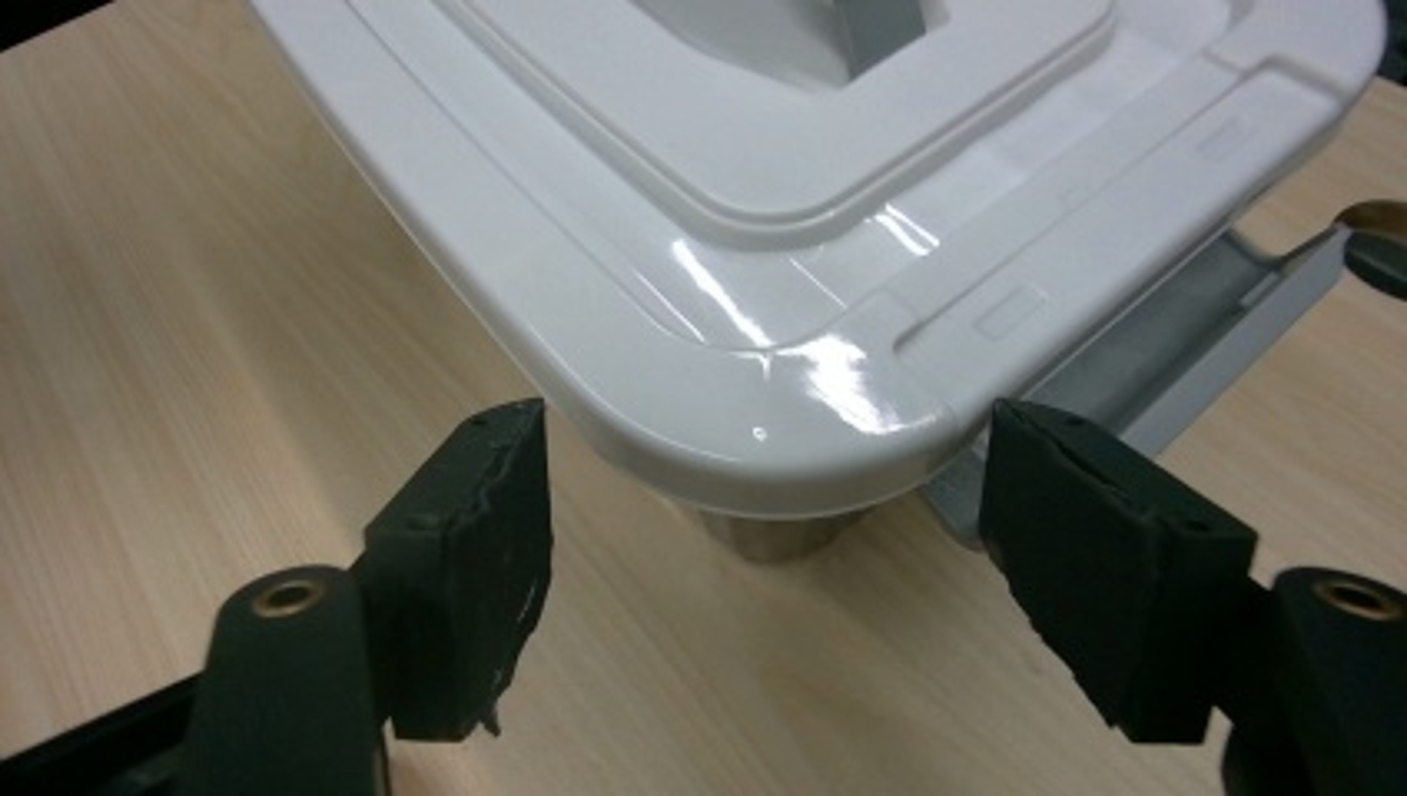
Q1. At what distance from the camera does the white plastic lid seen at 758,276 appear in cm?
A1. 13.4

